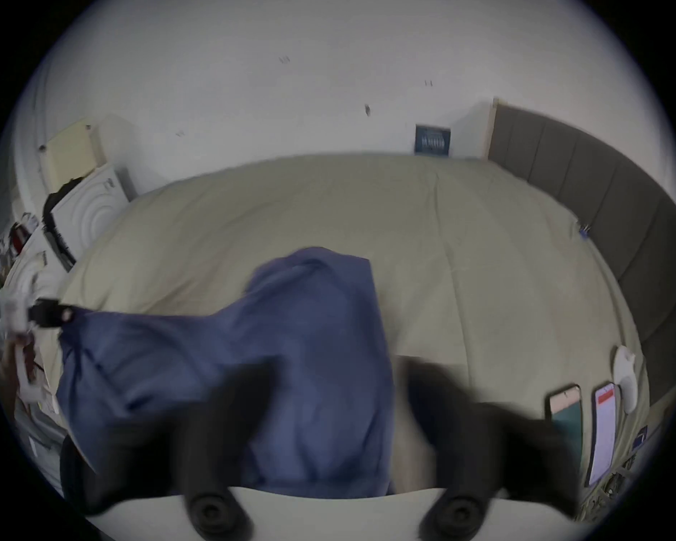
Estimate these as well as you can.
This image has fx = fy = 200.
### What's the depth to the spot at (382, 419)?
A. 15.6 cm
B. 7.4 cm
A

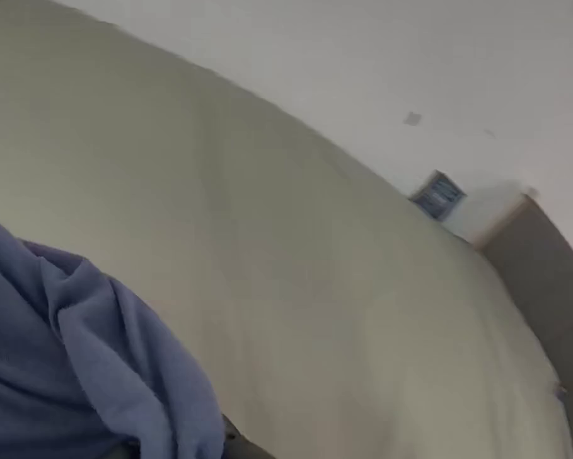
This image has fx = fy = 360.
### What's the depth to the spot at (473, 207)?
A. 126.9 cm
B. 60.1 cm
A

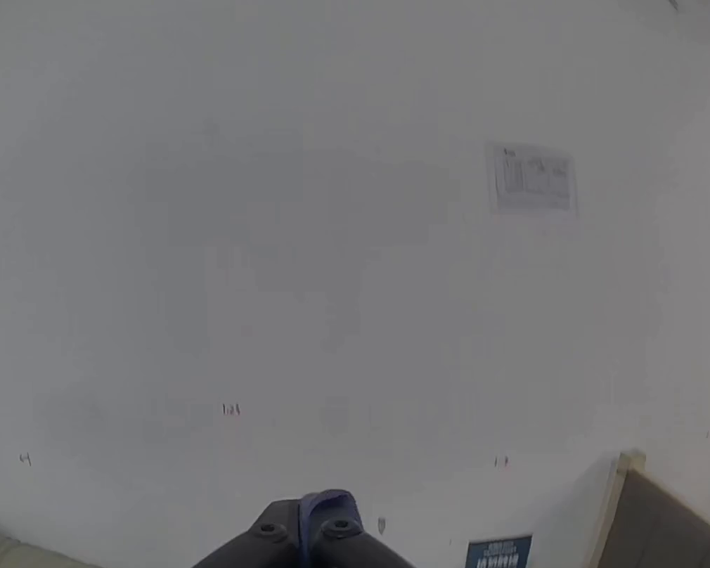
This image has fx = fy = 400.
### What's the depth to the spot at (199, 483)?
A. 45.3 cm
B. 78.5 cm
B

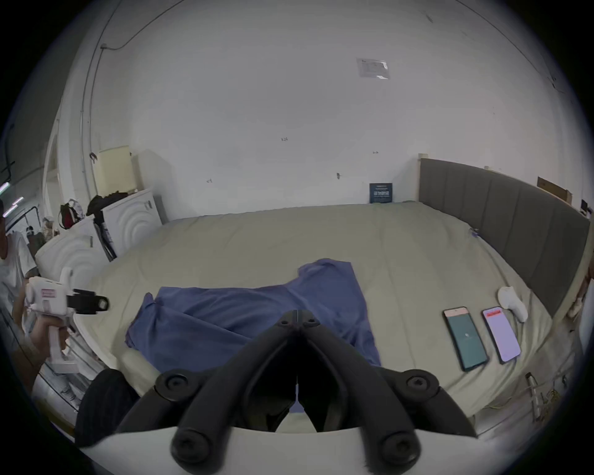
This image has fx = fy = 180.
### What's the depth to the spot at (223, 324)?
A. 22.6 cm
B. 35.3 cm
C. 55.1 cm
B

